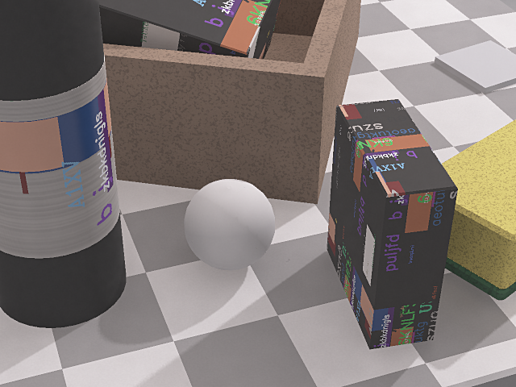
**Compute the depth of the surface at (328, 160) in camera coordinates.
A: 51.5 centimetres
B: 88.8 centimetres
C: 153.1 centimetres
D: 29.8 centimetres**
A: 51.5 centimetres

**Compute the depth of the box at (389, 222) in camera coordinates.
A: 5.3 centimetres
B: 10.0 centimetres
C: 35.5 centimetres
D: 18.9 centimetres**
C: 35.5 centimetres

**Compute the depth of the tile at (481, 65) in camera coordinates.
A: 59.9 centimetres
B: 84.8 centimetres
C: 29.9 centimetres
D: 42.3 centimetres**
A: 59.9 centimetres

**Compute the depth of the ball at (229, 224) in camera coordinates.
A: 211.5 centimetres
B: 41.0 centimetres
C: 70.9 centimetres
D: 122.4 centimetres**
B: 41.0 centimetres

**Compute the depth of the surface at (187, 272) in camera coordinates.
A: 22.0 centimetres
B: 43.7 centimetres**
B: 43.7 centimetres

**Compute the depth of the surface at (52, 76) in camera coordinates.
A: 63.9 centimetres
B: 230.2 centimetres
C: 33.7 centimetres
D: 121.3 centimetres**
C: 33.7 centimetres

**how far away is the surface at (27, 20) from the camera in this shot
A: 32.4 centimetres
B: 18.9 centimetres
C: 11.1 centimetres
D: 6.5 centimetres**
A: 32.4 centimetres

